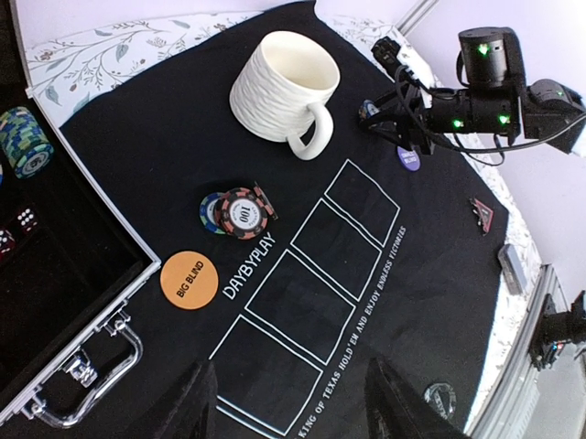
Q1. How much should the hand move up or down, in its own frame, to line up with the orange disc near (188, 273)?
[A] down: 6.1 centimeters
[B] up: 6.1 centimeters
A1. [A] down: 6.1 centimeters

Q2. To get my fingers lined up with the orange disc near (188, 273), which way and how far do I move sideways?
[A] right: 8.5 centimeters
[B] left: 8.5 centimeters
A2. [B] left: 8.5 centimeters

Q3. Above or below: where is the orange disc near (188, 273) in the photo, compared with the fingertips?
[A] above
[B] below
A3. [A] above

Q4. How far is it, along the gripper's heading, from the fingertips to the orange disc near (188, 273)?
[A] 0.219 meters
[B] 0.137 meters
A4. [B] 0.137 meters

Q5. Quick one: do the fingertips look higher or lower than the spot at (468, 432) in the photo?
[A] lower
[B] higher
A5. [B] higher

